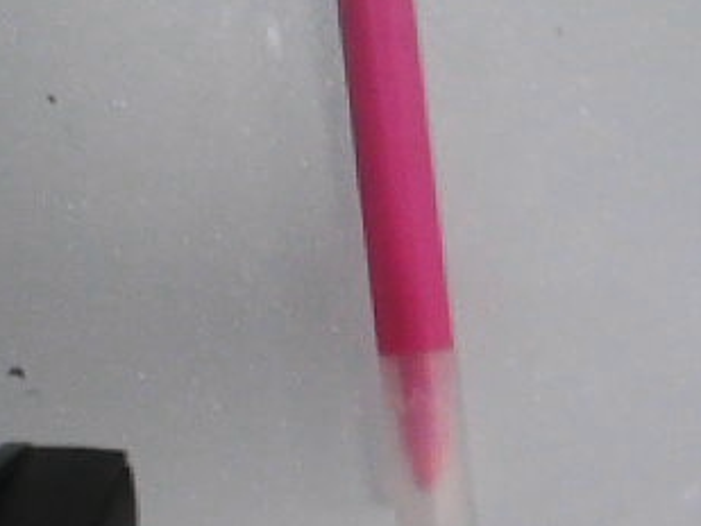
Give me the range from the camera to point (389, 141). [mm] 217 mm
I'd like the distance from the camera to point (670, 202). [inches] 8.7 in
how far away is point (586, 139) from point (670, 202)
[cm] 2.1 cm
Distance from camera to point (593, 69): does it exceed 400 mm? no
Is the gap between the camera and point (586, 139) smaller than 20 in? yes
